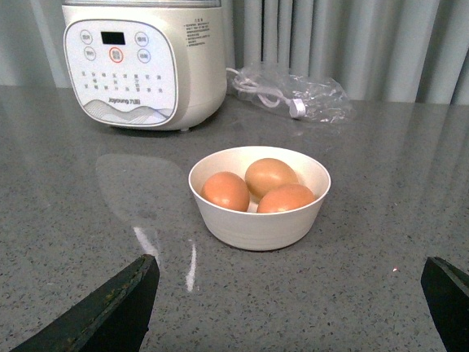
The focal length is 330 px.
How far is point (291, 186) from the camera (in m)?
0.27
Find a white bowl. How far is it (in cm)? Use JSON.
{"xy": [251, 231], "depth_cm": 23.9}
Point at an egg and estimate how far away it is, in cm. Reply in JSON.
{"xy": [225, 190], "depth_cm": 26.7}
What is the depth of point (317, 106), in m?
0.54
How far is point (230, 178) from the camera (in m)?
0.28
